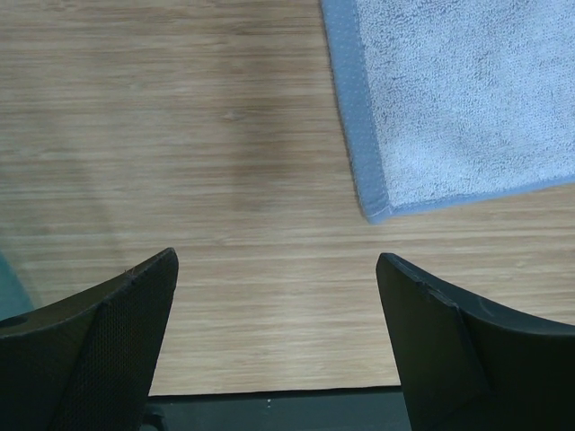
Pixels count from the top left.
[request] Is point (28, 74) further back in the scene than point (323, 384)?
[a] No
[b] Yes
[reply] [a]
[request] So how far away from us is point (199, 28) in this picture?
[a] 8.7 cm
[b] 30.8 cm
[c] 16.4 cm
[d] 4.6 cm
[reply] [c]
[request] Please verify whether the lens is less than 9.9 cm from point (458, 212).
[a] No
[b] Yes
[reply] [a]
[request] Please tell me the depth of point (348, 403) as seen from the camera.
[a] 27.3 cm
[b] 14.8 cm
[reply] [a]
